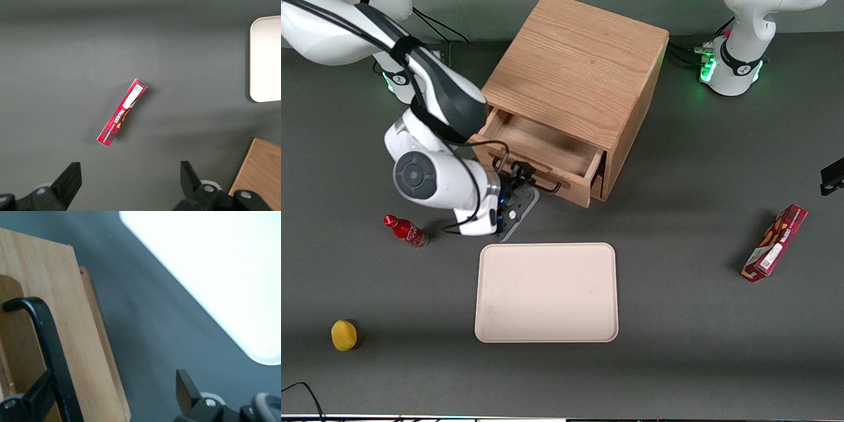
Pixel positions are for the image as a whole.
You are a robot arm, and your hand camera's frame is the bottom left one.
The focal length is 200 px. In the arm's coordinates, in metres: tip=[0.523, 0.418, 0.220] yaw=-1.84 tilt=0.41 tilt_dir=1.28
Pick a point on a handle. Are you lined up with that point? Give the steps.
Handle: pixel (54, 351)
Where the gripper would land: (174, 317)
Gap right in the image ≈ -0.029 m
Gap up in the image ≈ 0.025 m (measured parallel to the ground, though from here the point appears below the landing spot)
Image right, in the arm's axes = (cos(yaw), sin(yaw)) = (cos(-1.84), sin(-1.84)) = (-0.266, -0.964)
Image up, in the arm's axes = (-sin(yaw), cos(yaw)) = (0.964, -0.266)
Move = gap right × image right + gap up × image up = -0.029 × (-0.266, -0.964) + 0.025 × (0.964, -0.266) = (0.032, 0.021) m
Target = tip + move = (0.523, 0.418) + (0.032, 0.021) = (0.555, 0.439) m
Distance to move = √(0.032² + 0.021²) = 0.038 m
Lined up (within 0.02 m)? 0.038 ≥ 0.02, so no
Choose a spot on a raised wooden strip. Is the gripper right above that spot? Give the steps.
Raised wooden strip: pixel (7, 335)
Where the gripper would land: (174, 317)
Gap right in the image ≈ -0.071 m
Gap up in the image ≈ 0.032 m (measured parallel to the ground, though from here the point appears below the landing spot)
Image right, in the arm's axes = (cos(yaw), sin(yaw)) = (cos(-1.84), sin(-1.84)) = (-0.266, -0.964)
Image up, in the arm's axes = (-sin(yaw), cos(yaw)) = (0.964, -0.266)
Move = gap right × image right + gap up × image up = -0.071 × (-0.266, -0.964) + 0.032 × (0.964, -0.266) = (0.050, 0.060) m
Target = tip + move = (0.523, 0.418) + (0.050, 0.060) = (0.573, 0.478) m
Distance to move = √(0.050² + 0.060²) = 0.078 m
Lined up (within 0.02 m)? 0.078 ≥ 0.02, so no
